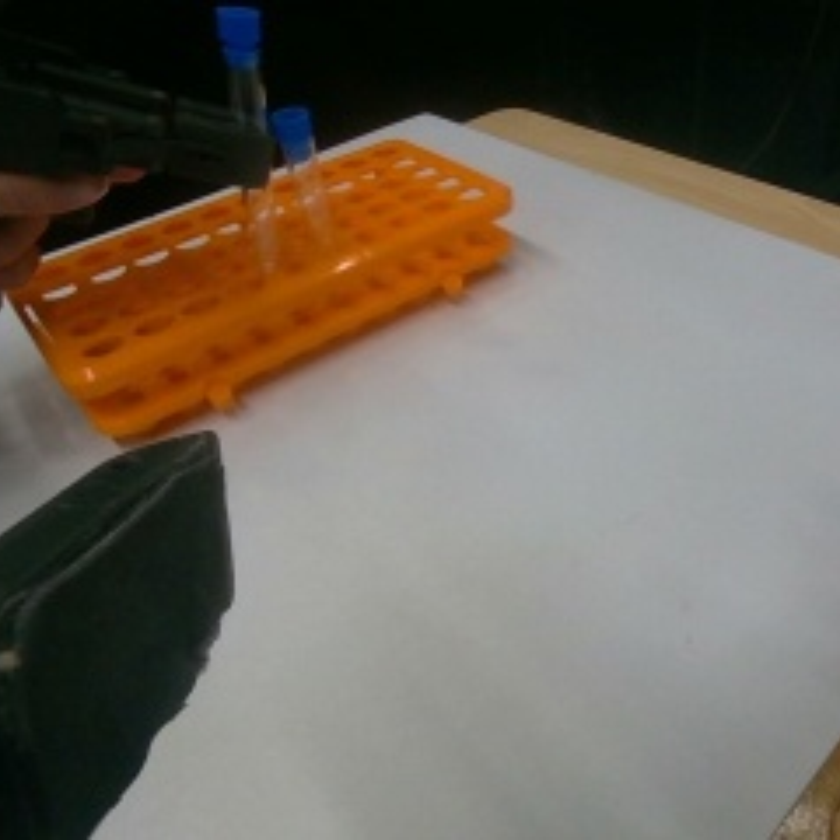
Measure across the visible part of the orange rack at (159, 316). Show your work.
True size ≈ 23.6 cm
Opposite edges: (50, 366), (510, 197)
Apparent size = √((510 − 50)² + (366 − 197)²) = 490 px
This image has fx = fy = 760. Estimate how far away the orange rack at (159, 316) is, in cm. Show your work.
Distance = focal length × true size / apparent size = 760 × 23.6 / 490 = 36.6 cm
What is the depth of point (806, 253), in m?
0.436
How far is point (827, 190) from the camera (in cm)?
166.4
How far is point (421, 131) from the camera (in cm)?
62.8
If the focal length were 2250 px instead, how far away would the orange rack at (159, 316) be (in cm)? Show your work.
Distance = focal length × true size / apparent size = 2250 × 23.6 / 490 = 108.4 cm
